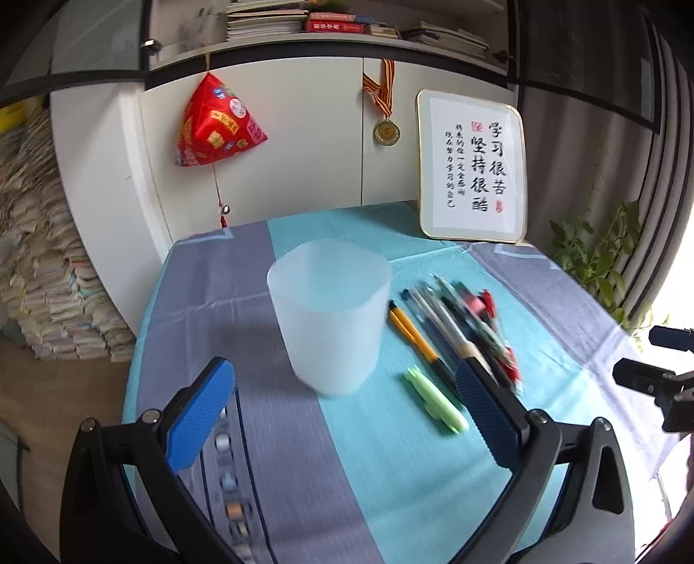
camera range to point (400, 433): 0.166 metres.
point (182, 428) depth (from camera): 0.063 metres.
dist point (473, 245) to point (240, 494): 0.404 metres.
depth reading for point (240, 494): 0.124 metres.
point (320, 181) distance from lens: 0.612 metres.
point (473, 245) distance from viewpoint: 0.364 metres.
